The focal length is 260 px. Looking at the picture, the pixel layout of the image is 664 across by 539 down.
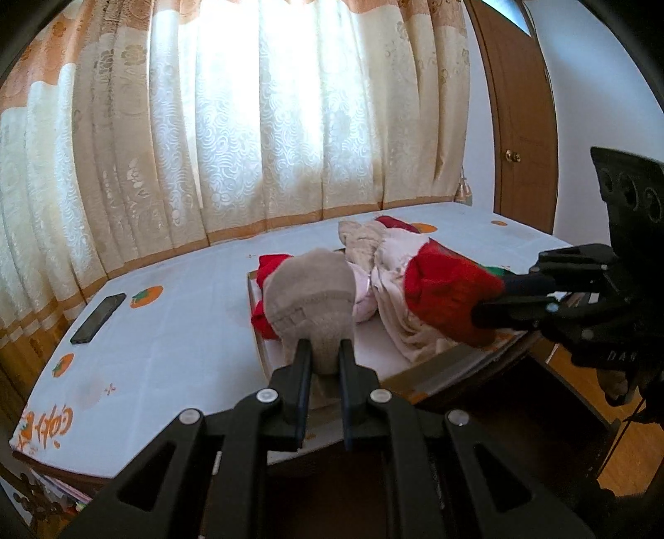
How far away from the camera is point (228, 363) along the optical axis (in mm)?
238

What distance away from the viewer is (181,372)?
0.746 ft

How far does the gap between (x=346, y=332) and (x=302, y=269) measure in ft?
0.12

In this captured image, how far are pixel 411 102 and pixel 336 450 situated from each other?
0.78 metres

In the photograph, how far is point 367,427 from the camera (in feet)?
0.22

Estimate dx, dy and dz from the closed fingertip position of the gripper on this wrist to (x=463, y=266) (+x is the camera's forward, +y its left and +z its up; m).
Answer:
(0.012, -0.088, 0.045)

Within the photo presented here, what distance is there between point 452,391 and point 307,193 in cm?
57.2

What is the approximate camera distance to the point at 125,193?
0.44 m

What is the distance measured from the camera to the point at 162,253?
0.56 m

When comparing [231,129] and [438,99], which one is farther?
[438,99]

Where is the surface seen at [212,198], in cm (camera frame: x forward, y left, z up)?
(54.5, 27.0, 20.3)

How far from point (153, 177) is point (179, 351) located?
45.0 centimetres

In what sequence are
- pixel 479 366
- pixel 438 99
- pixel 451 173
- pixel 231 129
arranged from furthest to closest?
1. pixel 451 173
2. pixel 438 99
3. pixel 231 129
4. pixel 479 366

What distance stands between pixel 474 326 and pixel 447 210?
0.64 m

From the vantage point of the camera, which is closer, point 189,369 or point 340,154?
point 189,369

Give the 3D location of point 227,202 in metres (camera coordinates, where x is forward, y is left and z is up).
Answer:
(0.564, 0.238, 0.196)

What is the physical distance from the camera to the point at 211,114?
1.438 feet

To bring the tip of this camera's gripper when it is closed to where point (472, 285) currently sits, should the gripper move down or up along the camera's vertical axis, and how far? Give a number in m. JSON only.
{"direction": "up", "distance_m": 0.033}

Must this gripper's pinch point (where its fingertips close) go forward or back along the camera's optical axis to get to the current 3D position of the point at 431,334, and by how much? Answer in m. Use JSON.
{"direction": "forward", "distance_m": 0.079}

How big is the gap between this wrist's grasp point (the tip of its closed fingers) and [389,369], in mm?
108

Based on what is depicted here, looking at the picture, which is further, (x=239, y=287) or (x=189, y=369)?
(x=239, y=287)

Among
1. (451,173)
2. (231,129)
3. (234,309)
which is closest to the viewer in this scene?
(234,309)

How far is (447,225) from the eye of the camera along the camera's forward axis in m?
0.55

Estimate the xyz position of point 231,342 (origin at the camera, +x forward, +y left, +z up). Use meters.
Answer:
(0.268, 0.105, -0.068)

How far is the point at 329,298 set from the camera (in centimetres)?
11.3

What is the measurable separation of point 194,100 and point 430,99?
0.64 metres

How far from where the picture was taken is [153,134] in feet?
1.33
